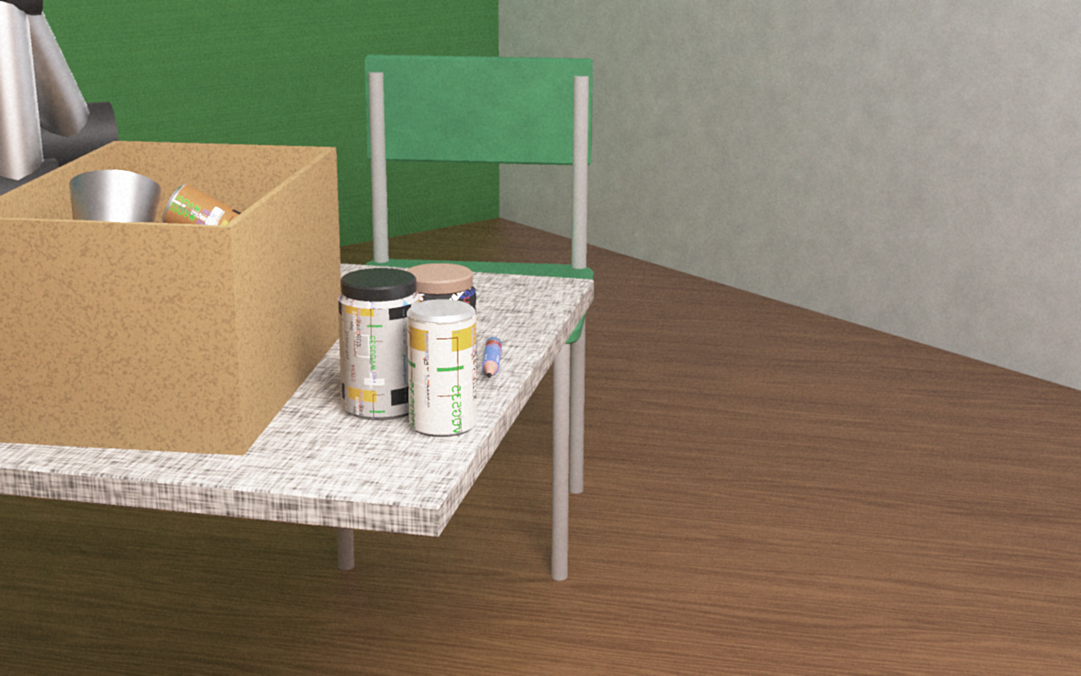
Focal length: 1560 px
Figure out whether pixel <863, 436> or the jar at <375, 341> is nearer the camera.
The jar at <375, 341>
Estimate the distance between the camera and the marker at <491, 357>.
168 centimeters
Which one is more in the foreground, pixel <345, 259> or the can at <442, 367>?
The can at <442, 367>
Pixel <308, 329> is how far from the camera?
167 centimeters
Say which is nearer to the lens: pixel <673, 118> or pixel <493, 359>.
Pixel <493, 359>
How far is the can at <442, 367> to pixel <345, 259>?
333 centimeters
